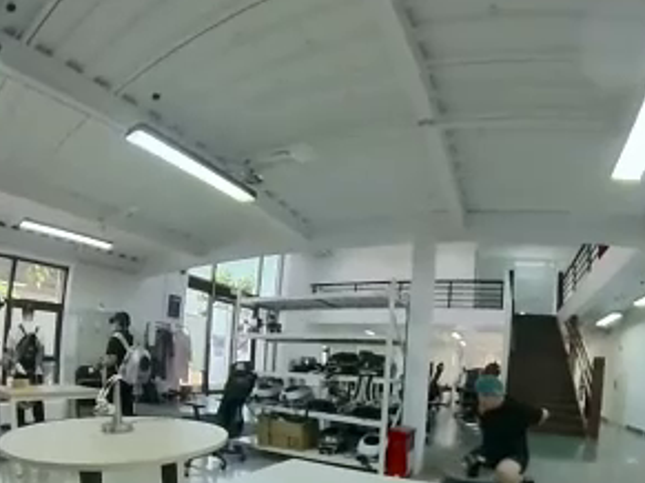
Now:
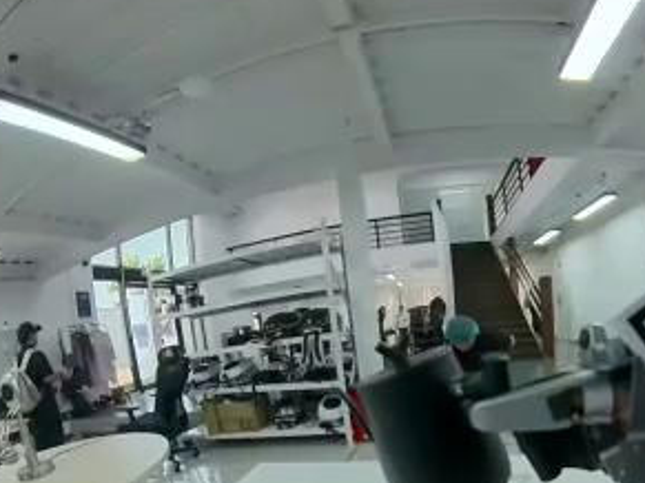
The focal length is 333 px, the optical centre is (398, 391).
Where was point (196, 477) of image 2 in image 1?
[237, 478]
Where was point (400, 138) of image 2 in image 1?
[472, 215]
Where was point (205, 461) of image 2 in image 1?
[248, 466]
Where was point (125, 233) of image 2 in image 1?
[223, 255]
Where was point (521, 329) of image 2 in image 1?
[567, 405]
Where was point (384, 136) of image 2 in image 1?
[458, 211]
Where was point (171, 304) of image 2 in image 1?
[252, 325]
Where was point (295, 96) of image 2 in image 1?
[386, 169]
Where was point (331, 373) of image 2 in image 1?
[376, 414]
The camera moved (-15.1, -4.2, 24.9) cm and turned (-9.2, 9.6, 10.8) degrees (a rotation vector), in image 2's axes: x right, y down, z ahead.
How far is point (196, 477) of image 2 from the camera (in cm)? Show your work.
Same point in image 1: (237, 478)
Lens distortion: too large to triangulate
Depth by eye ≈ 259.8 cm
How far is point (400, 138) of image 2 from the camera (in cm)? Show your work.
Same point in image 1: (472, 215)
Lens distortion: too large to triangulate
Depth by eye ≈ 271.7 cm
